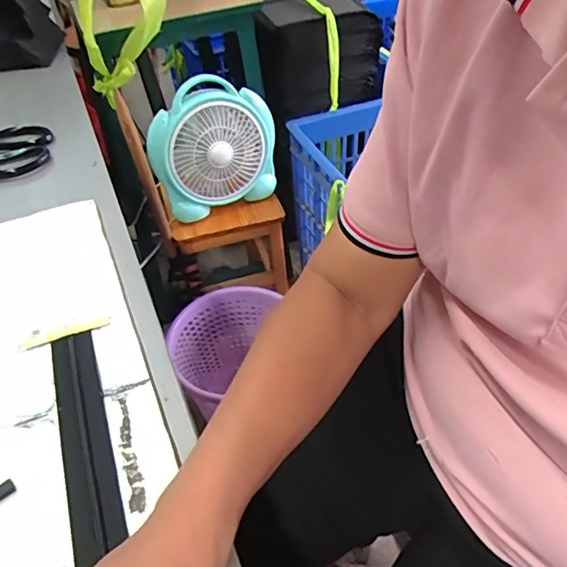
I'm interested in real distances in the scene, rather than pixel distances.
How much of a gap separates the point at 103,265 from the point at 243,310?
52.6 centimetres

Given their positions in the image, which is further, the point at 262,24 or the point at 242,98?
the point at 262,24

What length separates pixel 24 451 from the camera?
32.3cm

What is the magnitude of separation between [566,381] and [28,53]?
0.862 metres

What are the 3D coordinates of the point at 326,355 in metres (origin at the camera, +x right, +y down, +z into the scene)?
(0.030, 0.050, 0.351)

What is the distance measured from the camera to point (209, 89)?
0.891 m

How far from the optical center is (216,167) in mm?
939

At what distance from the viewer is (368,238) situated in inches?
13.45

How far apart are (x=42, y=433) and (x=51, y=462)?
24 mm

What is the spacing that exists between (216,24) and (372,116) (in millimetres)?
436

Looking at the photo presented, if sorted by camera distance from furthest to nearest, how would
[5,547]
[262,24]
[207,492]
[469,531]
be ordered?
[262,24] → [469,531] → [5,547] → [207,492]

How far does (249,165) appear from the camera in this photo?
3.184 feet

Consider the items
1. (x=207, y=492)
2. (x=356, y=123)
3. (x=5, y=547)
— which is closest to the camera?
(x=207, y=492)

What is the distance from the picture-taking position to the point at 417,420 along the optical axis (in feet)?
1.281

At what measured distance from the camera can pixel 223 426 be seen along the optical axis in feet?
0.946

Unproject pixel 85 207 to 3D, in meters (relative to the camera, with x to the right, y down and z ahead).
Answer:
(-0.205, -0.079, 0.516)

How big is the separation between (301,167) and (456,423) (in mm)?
865

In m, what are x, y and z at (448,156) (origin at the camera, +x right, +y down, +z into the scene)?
(0.087, -0.067, 0.266)

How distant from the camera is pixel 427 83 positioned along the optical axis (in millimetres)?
261

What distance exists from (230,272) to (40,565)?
1.217 meters

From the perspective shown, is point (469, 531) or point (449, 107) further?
point (469, 531)

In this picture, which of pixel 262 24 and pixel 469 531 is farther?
pixel 262 24

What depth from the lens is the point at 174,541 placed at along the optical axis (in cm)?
23.0
